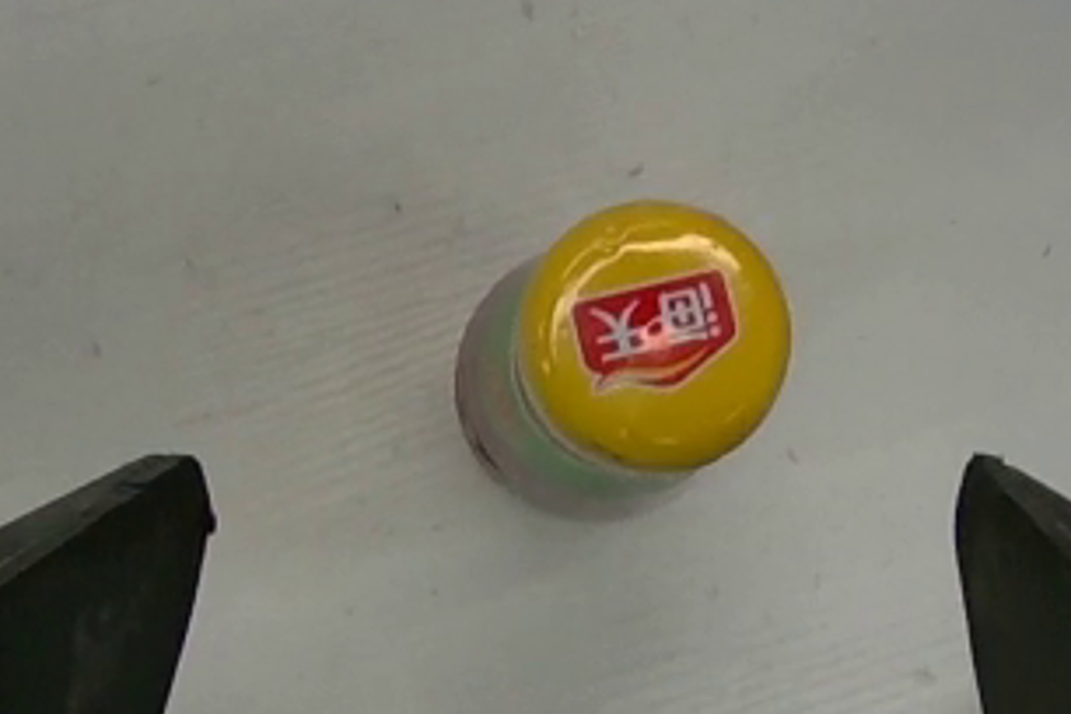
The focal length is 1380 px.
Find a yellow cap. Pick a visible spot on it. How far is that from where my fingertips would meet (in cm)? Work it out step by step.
Where the fingertips would meet: at (576, 499), depth ≈ 14.9 cm
Yellow cap: at (652, 334), depth ≈ 16.1 cm
Ahead = object depth - fingertip depth = 16.1 - 14.9 = 1.2 cm
Right of the fingertips ≈ 0.8 cm
Down from the fingertips ≈ -1.8 cm
Total distance = √(ahead² + right² + down²) = √(1.2² + 0.8² + (-1.8)²) = 2.3 cm
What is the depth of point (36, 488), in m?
0.33
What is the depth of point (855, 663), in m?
0.35
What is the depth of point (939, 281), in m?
0.36
